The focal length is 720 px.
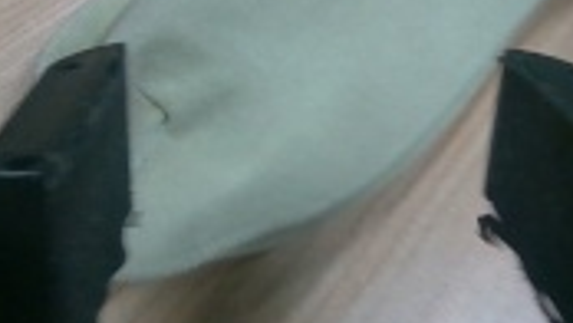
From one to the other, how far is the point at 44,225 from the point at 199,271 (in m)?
0.075

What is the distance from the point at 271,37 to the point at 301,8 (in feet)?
0.037

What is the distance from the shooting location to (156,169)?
0.147 m

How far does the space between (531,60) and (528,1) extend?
0.295ft

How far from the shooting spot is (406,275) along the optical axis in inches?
6.01

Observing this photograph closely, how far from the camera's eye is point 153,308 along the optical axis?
0.454 ft

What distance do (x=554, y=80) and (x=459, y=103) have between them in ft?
0.265

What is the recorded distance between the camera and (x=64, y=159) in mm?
72

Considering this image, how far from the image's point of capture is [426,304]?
0.496 ft

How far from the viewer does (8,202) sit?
0.070 meters

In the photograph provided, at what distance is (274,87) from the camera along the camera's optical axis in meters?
0.159

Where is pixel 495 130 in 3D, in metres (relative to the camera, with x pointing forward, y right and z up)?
(0.101, 0.029, 0.005)

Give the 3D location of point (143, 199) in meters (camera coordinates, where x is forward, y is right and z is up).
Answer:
(0.143, -0.029, -0.007)

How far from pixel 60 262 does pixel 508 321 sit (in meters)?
0.108

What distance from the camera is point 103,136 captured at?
0.274 ft

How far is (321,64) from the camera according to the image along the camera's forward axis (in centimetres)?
16.4

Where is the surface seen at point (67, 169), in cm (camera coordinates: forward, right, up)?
(7.3, -2.2, -0.1)

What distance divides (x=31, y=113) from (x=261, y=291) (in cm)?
7.5
